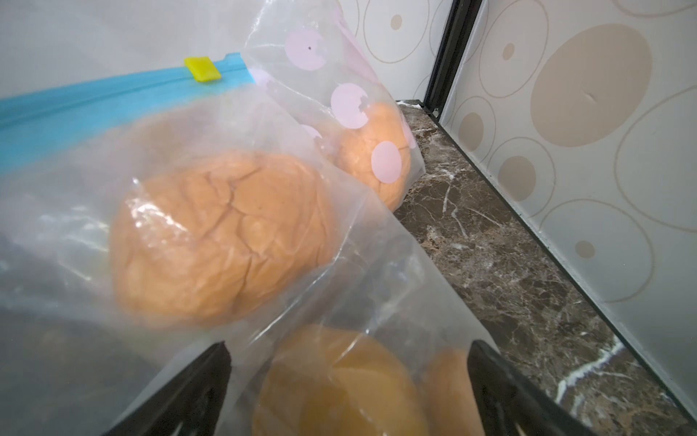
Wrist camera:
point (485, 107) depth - 37 centimetres
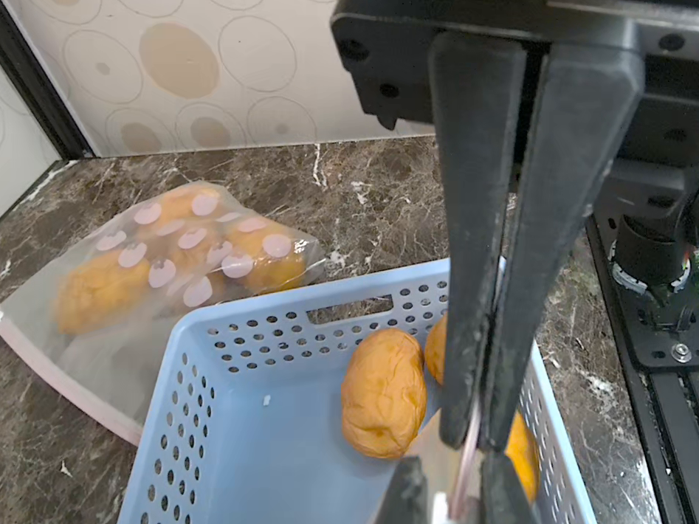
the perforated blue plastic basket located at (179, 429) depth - 39 centimetres
